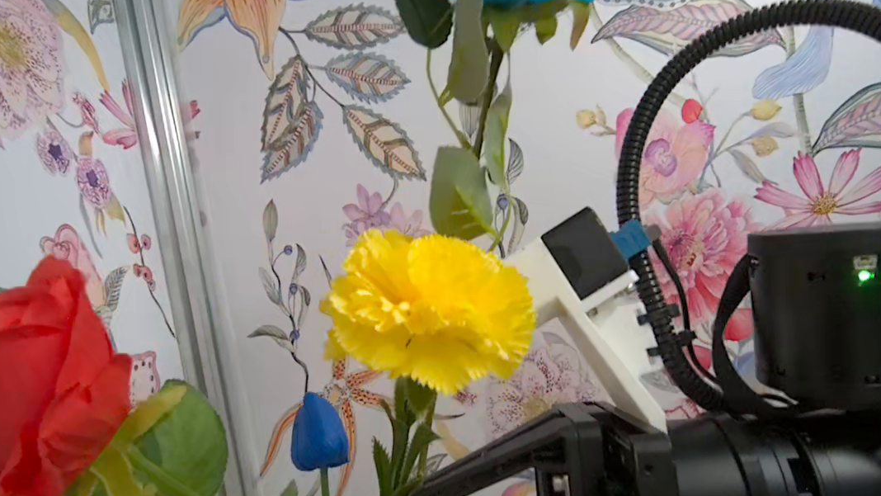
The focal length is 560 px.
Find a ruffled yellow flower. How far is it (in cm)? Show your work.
Position in the image: (430, 308)
Edges: (334, 280), (532, 341)
Apparent size = √((532 - 334)² + (341 - 280)²) = 207 px
Real size ≈ 7.1 cm
Depth = focal length · real size / apparent size = 560 · 7.1 / 207 = 19.2 cm
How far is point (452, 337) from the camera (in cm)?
18.4
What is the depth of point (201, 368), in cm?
56.2
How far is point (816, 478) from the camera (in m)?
0.203
